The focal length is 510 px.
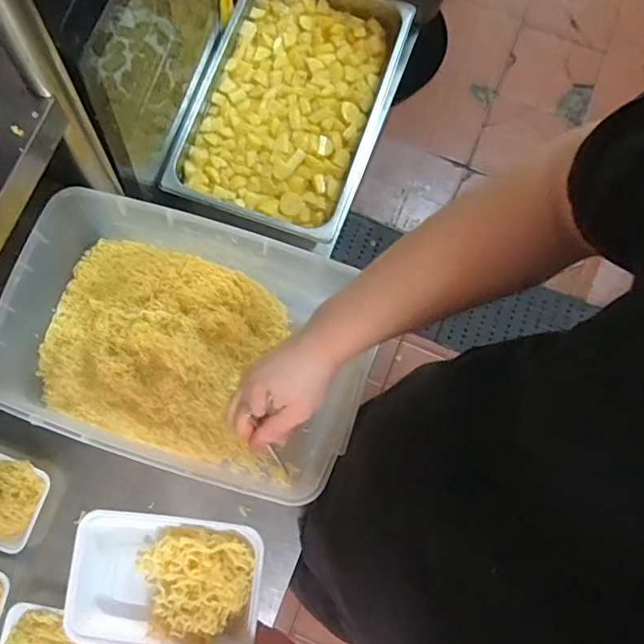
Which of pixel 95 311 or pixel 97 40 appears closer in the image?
pixel 95 311

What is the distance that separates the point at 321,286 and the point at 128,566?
404mm

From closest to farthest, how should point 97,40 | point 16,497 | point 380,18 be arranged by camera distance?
point 16,497
point 97,40
point 380,18

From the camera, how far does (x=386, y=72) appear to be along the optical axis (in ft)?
3.54

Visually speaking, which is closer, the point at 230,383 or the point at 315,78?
the point at 230,383

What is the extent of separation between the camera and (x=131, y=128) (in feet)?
3.04

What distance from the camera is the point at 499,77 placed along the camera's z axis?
1942mm

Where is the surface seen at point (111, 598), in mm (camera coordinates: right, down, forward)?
(-196, 257, 430)

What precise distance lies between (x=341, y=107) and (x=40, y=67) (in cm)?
64.9

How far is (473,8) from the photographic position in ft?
6.40

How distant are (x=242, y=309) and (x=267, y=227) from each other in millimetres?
245

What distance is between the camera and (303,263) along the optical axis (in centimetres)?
64.5

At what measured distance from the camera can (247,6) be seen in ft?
3.50

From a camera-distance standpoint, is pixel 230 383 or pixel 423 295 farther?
pixel 230 383

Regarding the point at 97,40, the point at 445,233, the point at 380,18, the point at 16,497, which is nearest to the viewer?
the point at 445,233

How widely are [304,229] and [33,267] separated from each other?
1.523ft

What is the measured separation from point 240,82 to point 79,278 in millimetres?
544

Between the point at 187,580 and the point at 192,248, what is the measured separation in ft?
1.39

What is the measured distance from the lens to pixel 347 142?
3.344ft

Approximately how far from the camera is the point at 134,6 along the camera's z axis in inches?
39.55

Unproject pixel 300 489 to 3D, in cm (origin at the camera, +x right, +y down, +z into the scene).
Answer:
(-3.2, 23.0, 68.2)

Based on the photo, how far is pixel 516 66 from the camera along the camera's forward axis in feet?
6.47

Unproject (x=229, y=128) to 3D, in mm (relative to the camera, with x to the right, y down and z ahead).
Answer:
(-182, -362, 991)
